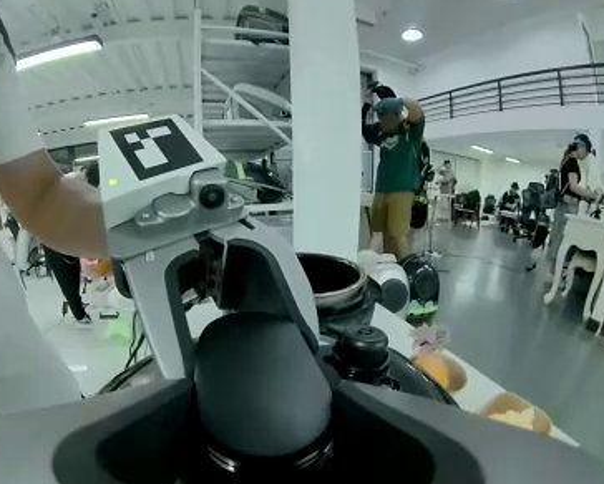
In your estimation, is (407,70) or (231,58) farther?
(407,70)

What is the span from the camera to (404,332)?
625 millimetres

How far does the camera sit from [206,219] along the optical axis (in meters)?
0.17

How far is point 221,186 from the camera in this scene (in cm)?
16.5

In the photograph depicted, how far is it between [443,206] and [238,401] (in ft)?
22.39

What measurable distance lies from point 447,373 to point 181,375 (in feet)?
1.53

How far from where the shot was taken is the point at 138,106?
12.372 feet

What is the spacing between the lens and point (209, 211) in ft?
0.55

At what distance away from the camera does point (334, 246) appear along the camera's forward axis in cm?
117.8

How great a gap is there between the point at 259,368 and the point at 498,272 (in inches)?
134.00

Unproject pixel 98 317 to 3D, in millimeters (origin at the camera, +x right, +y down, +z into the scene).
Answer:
(-1574, 574, 1526)

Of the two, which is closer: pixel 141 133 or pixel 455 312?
pixel 141 133

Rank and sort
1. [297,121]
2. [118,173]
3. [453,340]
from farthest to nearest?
[453,340]
[297,121]
[118,173]

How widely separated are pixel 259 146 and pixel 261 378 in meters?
2.01

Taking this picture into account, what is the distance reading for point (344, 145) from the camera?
1.09 meters

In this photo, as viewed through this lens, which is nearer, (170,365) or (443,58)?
(170,365)

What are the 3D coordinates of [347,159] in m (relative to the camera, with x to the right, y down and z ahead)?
(0.207, -0.367, 1.111)

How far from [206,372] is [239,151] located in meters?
2.25

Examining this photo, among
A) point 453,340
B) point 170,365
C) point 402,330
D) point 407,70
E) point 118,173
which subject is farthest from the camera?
point 407,70

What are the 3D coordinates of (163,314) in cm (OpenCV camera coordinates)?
(-7.4, 3.9, 11.9)

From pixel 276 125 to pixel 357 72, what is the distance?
0.46m

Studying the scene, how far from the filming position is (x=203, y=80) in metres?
1.44

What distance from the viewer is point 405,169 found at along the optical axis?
1.82m
